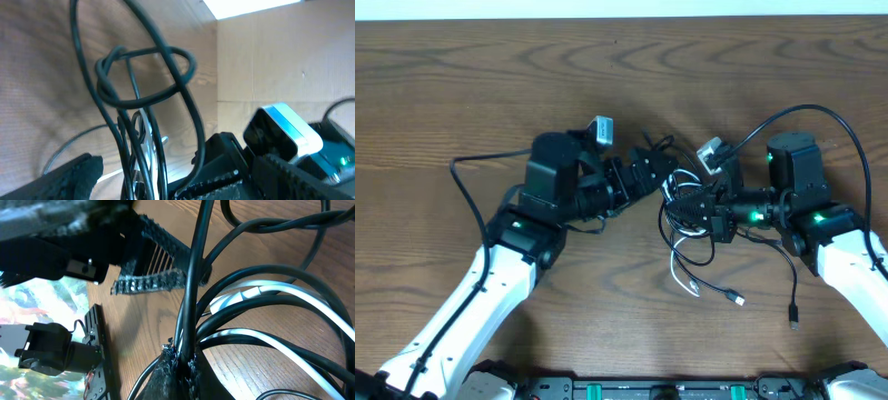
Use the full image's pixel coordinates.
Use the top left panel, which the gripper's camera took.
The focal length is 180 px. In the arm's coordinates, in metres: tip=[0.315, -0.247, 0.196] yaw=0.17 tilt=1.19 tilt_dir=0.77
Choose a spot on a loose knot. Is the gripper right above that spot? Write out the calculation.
Loose knot: pixel (143, 72)
Where the gripper would land: (0, 139)
Gap right in the picture ≈ 0.226 m
Gap up in the picture ≈ 0.122 m
Picture right, in the arm's axes = (cos(yaw), sin(yaw)) = (cos(0.17), sin(0.17)) = (0.986, 0.169)
Picture up, in the arm's axes = (-sin(yaw), cos(yaw)) = (-0.169, 0.986)
Move = gap right × picture right + gap up × picture up = 0.226 × (0.986, 0.169) + 0.122 × (-0.169, 0.986) = (0.202, 0.158) m
Target = tip + move = (0.315, -0.247) + (0.202, 0.158) = (0.517, -0.089) m
Distance to move = √(0.202² + 0.158²) = 0.256 m
Lined up (within 0.02 m)? 0.256 ≥ 0.02, so no
